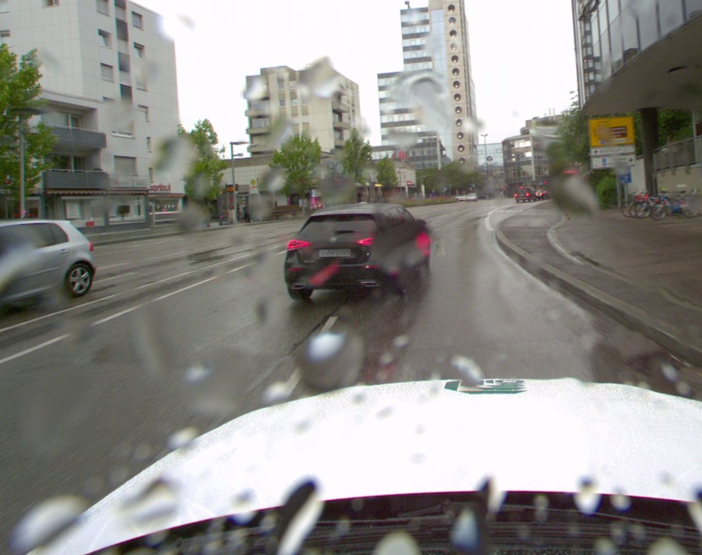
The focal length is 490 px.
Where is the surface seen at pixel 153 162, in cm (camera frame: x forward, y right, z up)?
(4958, -1717, 1078)

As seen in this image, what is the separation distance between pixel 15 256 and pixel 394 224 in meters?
6.36

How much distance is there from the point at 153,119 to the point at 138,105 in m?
1.71

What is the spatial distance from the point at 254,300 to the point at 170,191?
47.3 m

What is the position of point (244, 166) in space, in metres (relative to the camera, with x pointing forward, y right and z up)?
(70.23, -13.40, 15.02)

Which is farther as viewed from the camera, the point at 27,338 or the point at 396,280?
the point at 27,338

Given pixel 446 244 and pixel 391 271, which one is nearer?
pixel 391 271

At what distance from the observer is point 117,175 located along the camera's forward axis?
130ft

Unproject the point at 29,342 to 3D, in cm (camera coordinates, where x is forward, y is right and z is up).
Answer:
(748, -376, -68)

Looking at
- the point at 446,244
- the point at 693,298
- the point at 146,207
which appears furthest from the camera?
the point at 146,207

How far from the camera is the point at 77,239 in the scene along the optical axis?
10753 millimetres

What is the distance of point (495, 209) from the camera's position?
37.5 m

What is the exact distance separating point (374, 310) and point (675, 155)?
17.0 metres

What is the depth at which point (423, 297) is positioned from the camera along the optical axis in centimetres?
738

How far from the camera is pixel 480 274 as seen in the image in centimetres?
885

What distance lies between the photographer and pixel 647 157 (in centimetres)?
2039

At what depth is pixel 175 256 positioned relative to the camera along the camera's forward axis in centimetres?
1788

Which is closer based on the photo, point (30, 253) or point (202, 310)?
point (202, 310)

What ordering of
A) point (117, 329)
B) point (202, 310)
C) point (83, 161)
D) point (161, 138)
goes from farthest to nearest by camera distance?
point (161, 138) > point (83, 161) > point (202, 310) > point (117, 329)

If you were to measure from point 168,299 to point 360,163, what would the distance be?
58.8 meters

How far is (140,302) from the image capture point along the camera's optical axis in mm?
9472

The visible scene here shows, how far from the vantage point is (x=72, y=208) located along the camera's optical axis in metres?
37.3

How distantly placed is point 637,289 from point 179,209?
51551 millimetres
